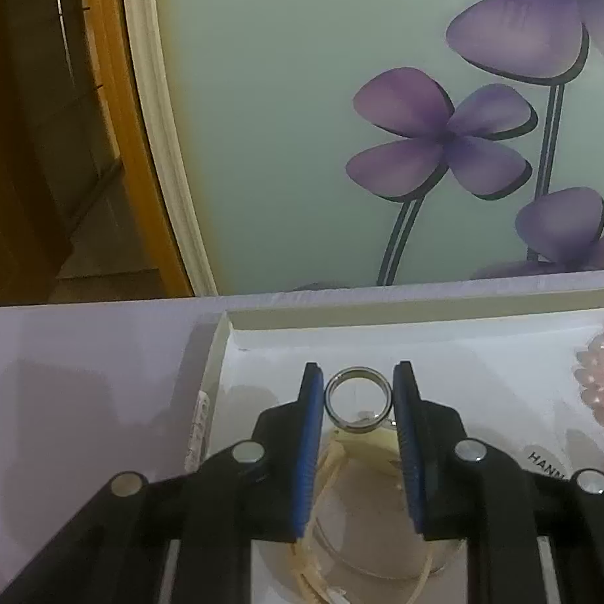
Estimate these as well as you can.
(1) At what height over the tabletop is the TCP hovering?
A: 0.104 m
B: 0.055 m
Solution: B
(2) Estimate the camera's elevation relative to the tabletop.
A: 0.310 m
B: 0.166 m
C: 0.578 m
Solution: B
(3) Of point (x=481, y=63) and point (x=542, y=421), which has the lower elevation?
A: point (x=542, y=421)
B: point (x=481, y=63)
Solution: A
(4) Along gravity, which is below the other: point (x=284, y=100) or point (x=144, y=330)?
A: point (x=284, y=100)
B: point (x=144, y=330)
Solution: B
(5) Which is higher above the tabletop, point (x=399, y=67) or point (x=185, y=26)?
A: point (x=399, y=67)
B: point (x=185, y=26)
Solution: B
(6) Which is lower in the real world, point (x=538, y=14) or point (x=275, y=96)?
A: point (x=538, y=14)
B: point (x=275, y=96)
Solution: B
